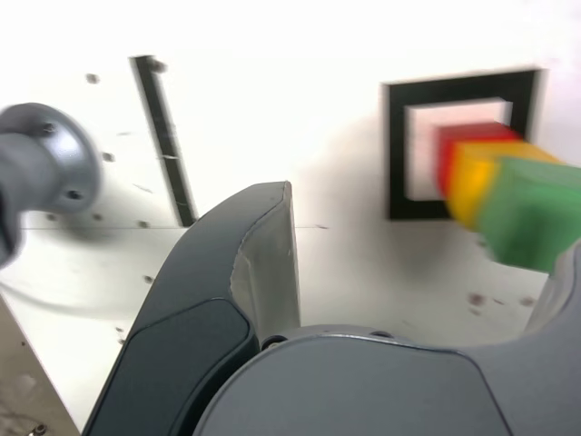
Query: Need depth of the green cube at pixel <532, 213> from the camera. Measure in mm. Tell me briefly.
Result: 144 millimeters.
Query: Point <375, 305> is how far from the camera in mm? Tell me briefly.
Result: Close to 330 millimeters.
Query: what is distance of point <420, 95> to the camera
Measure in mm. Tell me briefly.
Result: 244 millimeters from the camera.
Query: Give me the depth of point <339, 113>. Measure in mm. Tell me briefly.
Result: I'd say 261 millimeters.
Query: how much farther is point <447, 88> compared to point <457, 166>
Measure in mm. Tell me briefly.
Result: That's about 36 millimeters.
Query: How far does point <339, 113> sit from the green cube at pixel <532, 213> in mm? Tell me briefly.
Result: Roughly 152 millimeters in a straight line.
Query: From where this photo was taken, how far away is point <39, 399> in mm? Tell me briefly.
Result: It's about 1859 millimeters away.
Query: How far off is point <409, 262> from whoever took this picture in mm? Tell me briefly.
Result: Approximately 303 millimeters.
